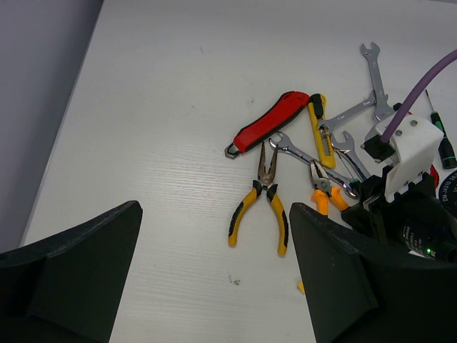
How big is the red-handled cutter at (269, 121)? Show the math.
Real size ≈ 16.0 cm
Edges: (227, 157), (304, 92)
Size in the image = √((304 − 227)² + (157 − 92)²) = 101 px
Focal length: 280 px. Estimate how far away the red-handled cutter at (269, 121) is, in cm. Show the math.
Distance = focal length × real size / size in the image = 280 × 16.0 / 101 = 44.4 cm
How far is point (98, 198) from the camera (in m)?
0.391
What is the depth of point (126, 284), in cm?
35.6
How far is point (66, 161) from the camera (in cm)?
40.7
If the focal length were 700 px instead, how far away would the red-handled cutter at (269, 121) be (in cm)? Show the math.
Distance = focal length × real size / size in the image = 700 × 16.0 / 101 = 110.9 cm
